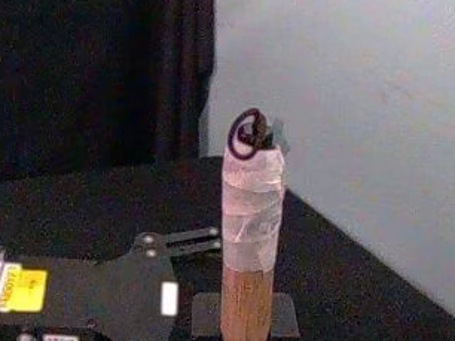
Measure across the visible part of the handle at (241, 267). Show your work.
Real size: about 1.2 cm
Edges: (222, 267), (274, 267)
Size in pixels = 274 - 222 = 52 px
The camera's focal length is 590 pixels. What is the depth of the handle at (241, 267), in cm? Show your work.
Depth = focal length * real size / size in pixels = 590 * 1.2 / 52 = 13.6 cm
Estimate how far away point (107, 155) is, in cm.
94.6
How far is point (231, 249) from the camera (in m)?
0.128
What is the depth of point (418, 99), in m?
0.553
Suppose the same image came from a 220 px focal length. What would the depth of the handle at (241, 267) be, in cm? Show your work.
Depth = focal length * real size / size in pixels = 220 * 1.2 / 52 = 5.1 cm
